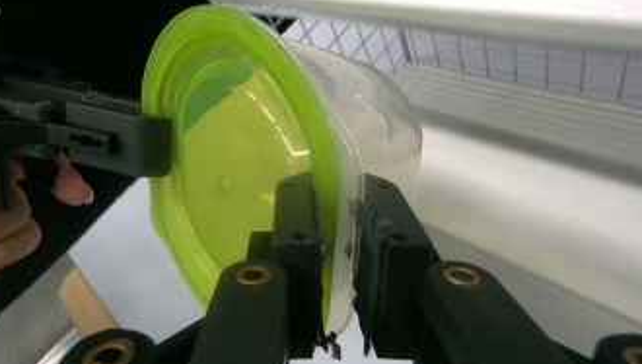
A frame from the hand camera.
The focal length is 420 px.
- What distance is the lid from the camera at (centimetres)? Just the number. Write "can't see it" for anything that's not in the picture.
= 13.6
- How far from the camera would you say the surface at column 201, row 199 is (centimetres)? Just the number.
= 15.8
